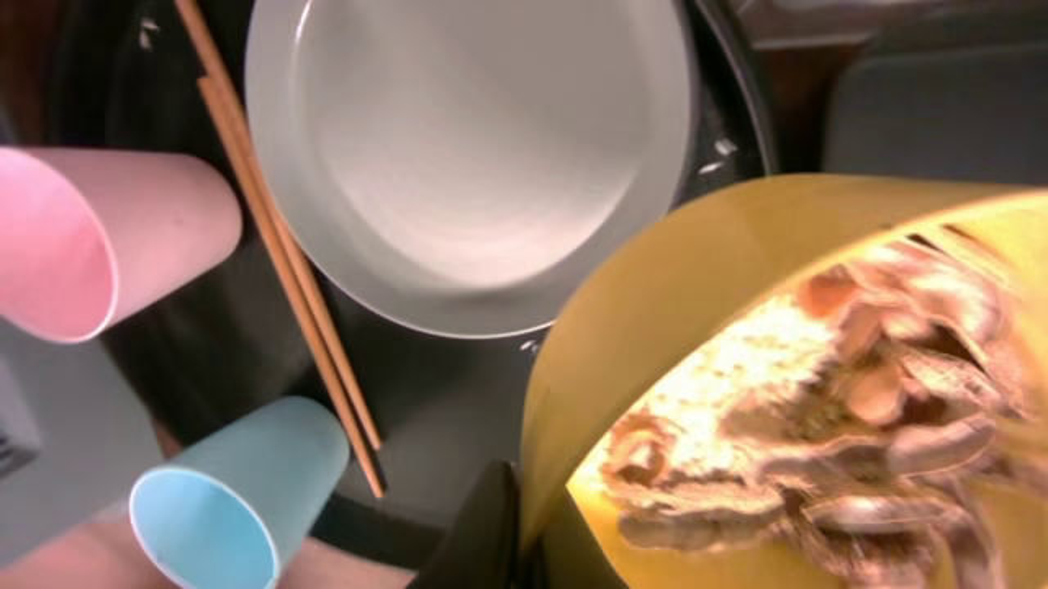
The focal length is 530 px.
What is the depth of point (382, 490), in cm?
31.4
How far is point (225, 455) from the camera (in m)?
0.241
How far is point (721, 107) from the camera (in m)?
0.203
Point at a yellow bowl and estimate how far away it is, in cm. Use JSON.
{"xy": [732, 251], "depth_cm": 7.6}
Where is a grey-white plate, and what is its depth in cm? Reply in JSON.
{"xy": [475, 123], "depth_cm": 22.9}
